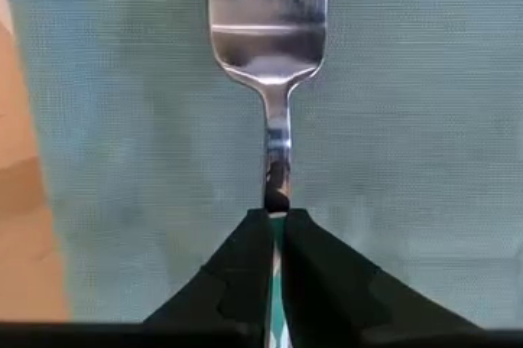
Forward distance along the gripper's axis, fingertips to the silver fork near [273, 20], in cm? Tell me briefly. The silver fork near [273, 20]: 0.7 centimeters.
Forward distance along the gripper's axis, fingertips to the folded teal cloth napkin near [402, 100], in cm? Tell me briefly. The folded teal cloth napkin near [402, 100]: 2.3 centimeters.
Tell me if the tool tip is pointed at the silver fork near [273, 20] with no more than 3 centimeters of miss. no
Need to know: does aligning with the folded teal cloth napkin near [402, 100] require a leftward move of the jaws? no
